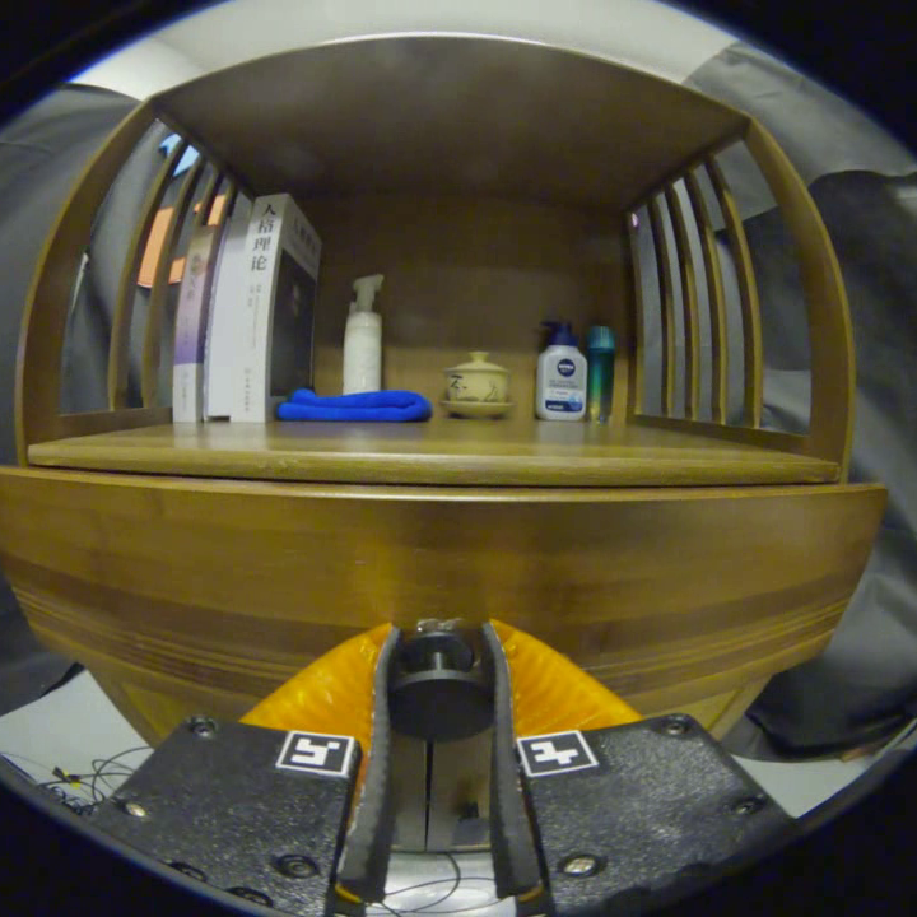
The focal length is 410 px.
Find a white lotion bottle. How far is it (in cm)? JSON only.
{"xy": [561, 375], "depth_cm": 47.5}
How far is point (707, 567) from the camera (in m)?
0.15
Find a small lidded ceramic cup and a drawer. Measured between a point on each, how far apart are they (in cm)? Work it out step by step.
Small lidded ceramic cup: at (476, 382), depth ≈ 43.0 cm
Drawer: at (437, 573), depth ≈ 14.2 cm
Gap across the image ≈ 14.9 cm
Depth gap = 43.0 - 14.2 = 28.8 cm
Total distance = √(gap across the image² + depth gap²) = √(14.9² + 28.8²) = 32.4 cm
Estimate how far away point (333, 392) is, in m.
0.51
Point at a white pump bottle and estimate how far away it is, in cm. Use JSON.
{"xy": [363, 338], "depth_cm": 44.8}
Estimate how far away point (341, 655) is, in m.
0.12
